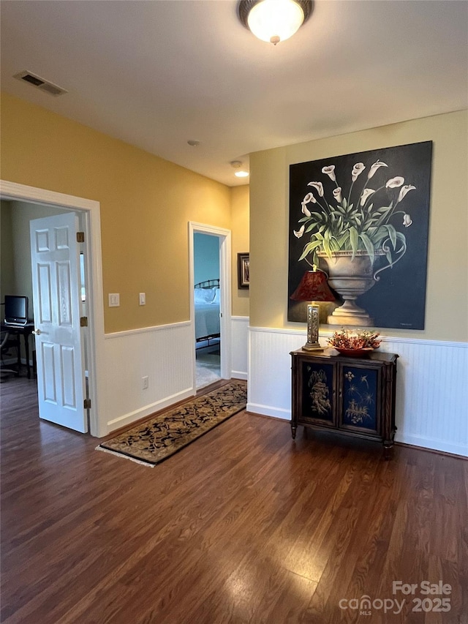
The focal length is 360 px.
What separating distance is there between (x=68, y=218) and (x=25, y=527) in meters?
2.37

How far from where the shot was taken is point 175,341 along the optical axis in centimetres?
411

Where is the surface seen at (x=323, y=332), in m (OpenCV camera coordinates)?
(0.85, 0.19, 3.40)

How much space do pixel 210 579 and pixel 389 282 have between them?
2501 mm

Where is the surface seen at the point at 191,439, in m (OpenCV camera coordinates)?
(-0.37, 1.12, 3.15)

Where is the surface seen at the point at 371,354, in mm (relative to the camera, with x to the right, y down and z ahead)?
(1156, 356, 2998)

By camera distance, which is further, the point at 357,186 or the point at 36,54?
the point at 357,186

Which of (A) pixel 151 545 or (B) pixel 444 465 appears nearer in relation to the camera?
(A) pixel 151 545

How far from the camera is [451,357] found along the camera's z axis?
114 inches

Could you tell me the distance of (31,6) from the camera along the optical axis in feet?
5.51

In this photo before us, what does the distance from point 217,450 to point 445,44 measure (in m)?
3.11

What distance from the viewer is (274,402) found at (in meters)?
3.70

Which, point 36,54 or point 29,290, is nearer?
point 36,54

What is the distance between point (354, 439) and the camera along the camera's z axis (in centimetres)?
319

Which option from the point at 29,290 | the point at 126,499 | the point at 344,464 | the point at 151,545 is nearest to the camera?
the point at 151,545

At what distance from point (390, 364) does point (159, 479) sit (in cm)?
192

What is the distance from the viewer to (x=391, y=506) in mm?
2242

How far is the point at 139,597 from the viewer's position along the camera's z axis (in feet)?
5.31

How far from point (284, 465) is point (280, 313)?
4.79 ft

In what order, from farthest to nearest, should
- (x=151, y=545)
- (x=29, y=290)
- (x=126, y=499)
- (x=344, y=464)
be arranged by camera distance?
(x=29, y=290) → (x=344, y=464) → (x=126, y=499) → (x=151, y=545)

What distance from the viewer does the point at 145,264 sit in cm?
368

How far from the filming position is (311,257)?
3398mm

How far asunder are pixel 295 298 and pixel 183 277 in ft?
5.03
